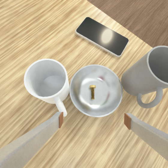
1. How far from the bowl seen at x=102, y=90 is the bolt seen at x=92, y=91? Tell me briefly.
roughly 2.9 cm
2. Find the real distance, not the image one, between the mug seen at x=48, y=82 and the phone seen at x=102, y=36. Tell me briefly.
Straight line: 20.4 cm.
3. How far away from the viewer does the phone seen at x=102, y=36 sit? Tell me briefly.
31.6 cm, roughly.
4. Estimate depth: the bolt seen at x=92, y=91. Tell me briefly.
About 26.1 cm.
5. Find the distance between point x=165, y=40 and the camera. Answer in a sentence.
The depth is 129.3 cm.
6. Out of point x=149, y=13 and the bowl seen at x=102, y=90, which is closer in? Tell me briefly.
the bowl seen at x=102, y=90
